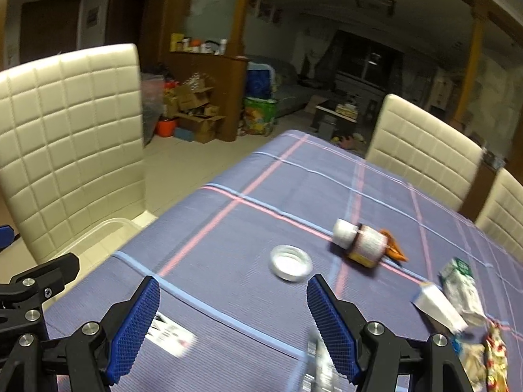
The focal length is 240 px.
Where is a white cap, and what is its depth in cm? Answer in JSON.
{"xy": [344, 233], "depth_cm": 26.2}
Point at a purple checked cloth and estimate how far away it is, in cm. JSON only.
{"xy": [206, 250], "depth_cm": 25.6}
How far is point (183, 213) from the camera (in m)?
0.296
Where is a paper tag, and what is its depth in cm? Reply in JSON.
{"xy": [164, 332], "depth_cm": 17.9}
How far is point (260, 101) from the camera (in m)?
2.450
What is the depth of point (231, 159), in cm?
211.6
